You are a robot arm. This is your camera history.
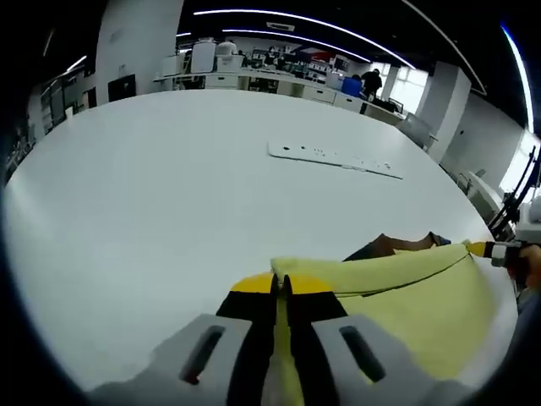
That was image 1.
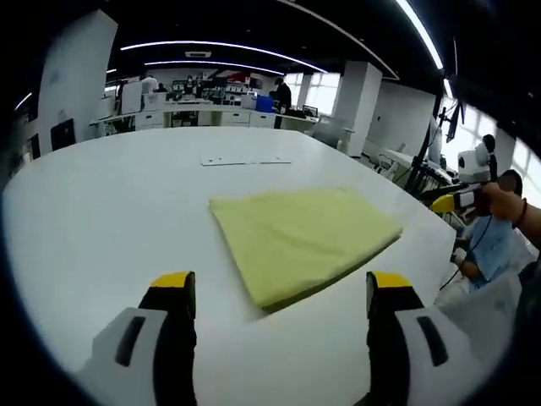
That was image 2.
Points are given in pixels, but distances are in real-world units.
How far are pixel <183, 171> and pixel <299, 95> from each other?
around 685.2 centimeters
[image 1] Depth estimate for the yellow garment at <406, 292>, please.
around 12.3 centimeters
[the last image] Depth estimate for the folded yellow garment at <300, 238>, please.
around 28.3 centimeters
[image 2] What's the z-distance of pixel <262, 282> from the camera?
around 20.3 centimeters
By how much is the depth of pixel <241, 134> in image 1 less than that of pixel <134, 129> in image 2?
118.9 centimeters
